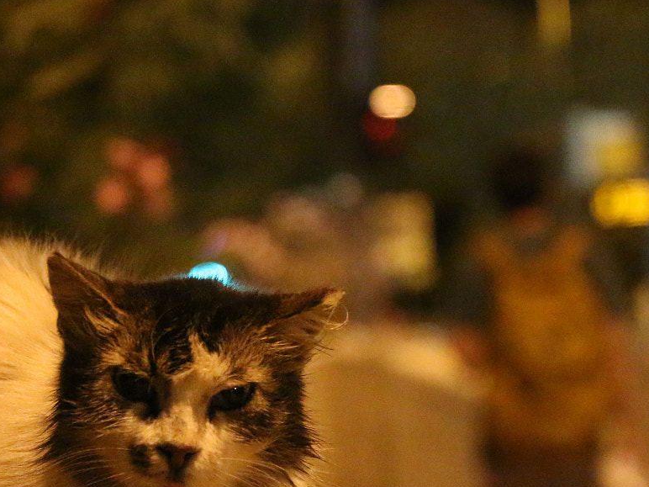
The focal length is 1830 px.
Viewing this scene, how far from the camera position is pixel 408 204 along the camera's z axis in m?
38.5

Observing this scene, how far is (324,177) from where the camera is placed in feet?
87.8

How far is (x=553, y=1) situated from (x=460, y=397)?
30199 millimetres

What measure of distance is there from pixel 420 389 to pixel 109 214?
5506 millimetres

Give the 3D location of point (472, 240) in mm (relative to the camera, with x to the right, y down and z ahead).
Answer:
(653, -10, 8195)

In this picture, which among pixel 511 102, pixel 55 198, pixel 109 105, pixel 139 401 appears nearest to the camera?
pixel 139 401

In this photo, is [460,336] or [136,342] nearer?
[136,342]

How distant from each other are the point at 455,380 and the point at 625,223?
19546 mm

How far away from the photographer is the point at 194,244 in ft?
30.0

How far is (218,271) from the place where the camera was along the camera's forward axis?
10.8ft

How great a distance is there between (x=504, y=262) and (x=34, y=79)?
7.18 ft

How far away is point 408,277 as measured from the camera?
123 feet

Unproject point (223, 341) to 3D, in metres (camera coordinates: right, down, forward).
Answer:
(-0.15, 0.14, 2.67)

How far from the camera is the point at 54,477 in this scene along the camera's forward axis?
268 centimetres

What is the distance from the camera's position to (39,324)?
2.98 meters

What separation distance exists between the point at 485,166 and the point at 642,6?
247 inches

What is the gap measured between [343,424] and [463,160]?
2671 cm

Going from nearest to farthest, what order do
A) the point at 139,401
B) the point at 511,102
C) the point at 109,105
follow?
the point at 139,401, the point at 109,105, the point at 511,102

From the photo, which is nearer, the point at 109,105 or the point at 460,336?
the point at 460,336

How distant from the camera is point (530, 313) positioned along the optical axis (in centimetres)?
794

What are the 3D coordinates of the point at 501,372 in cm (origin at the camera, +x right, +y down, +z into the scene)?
(77, 56, 800)

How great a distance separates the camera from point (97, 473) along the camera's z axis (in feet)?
8.61
